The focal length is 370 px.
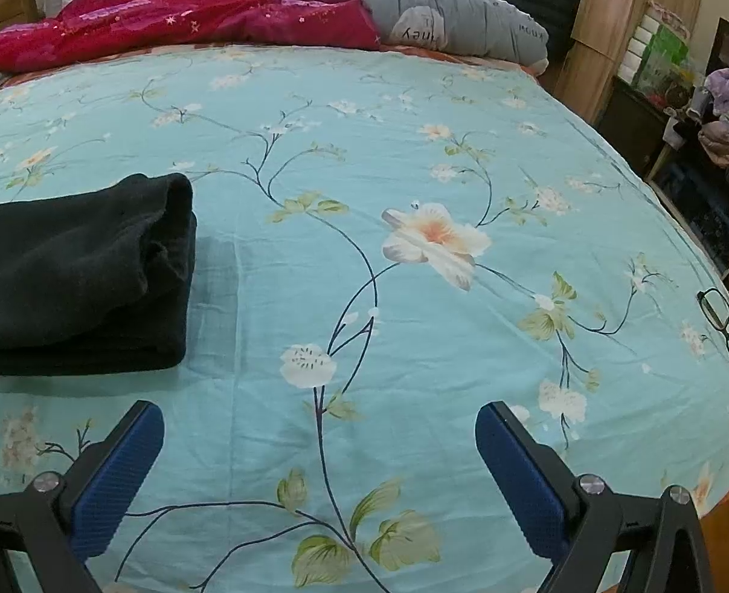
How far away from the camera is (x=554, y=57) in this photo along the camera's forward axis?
5.667 feet

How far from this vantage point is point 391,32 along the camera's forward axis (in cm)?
83.6

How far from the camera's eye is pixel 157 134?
0.39 metres

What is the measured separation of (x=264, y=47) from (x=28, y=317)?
0.82 meters

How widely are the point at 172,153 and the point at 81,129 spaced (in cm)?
21.7

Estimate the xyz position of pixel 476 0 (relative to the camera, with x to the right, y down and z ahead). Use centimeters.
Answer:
(36.7, -87.1, 81.4)

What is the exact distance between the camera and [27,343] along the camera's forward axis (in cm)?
14.1

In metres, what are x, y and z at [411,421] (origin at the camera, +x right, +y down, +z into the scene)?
(0.028, 0.072, 0.207)

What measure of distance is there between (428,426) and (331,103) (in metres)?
0.48

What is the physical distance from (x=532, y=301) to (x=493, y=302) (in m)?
0.04

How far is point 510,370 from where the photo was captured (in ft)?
0.78

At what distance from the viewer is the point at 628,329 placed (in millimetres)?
286

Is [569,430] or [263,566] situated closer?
[263,566]

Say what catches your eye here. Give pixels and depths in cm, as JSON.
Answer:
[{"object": "red quilt", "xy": [178, 25], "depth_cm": 66.6}, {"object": "grey quilt", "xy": [450, 25], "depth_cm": 83.7}]

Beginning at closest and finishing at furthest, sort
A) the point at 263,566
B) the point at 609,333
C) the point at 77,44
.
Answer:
the point at 263,566, the point at 609,333, the point at 77,44

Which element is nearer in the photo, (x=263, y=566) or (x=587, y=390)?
(x=263, y=566)

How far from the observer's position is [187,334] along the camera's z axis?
0.22m

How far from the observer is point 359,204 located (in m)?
0.34
